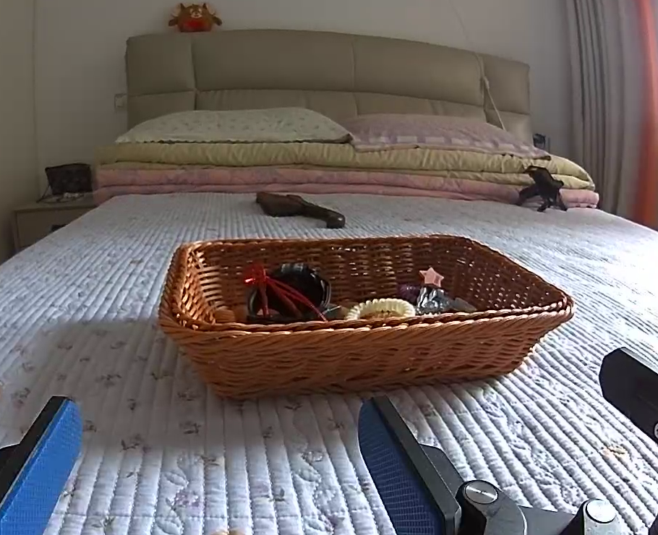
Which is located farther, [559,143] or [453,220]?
[559,143]

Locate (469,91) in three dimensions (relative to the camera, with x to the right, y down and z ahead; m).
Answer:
(0.690, -0.803, 1.907)

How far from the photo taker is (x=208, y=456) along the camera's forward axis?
0.215 metres

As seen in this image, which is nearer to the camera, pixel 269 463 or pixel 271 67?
pixel 269 463

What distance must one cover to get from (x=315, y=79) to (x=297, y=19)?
0.354m

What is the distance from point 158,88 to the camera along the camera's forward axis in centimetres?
164.2

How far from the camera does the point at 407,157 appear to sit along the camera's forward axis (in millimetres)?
1337

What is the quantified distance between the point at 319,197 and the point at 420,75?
104.3 cm

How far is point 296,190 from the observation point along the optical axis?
124.8 centimetres

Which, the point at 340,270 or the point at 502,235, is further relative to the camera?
the point at 502,235

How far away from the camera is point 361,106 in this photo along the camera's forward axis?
177.9 centimetres

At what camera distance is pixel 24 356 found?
0.281 m

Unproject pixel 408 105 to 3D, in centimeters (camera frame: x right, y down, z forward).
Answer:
(37.0, -69.0, 183.1)

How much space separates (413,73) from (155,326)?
1816mm

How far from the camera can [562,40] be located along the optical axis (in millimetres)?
2057

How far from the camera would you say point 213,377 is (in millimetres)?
257

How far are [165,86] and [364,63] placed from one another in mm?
841
